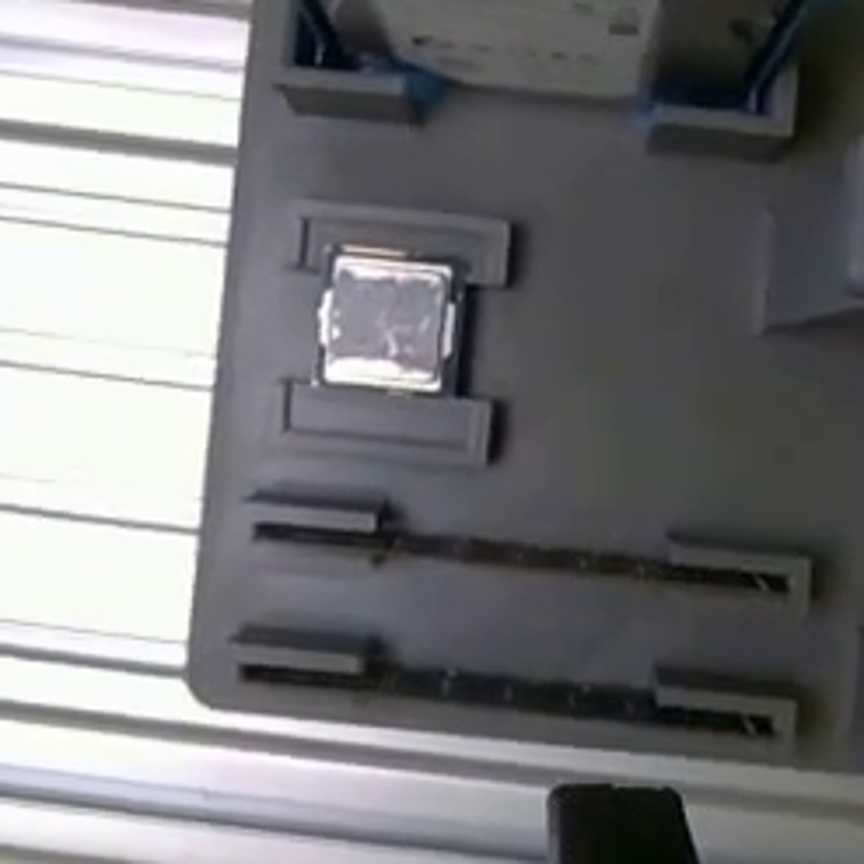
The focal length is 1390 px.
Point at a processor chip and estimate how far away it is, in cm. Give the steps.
Location: (390, 302)
Edges: (382, 391), (392, 255)
Span in pixels = sqrt((392 - 382)^2 + (391 - 255)^2) = 136 px
Actual span ≈ 3.5 cm
Depth = focal length * actual span / span in pixels = 1390 * 3.5 / 136 = 35.8 cm
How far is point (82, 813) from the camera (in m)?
0.376
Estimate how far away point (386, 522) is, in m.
0.361
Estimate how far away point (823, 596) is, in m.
0.366
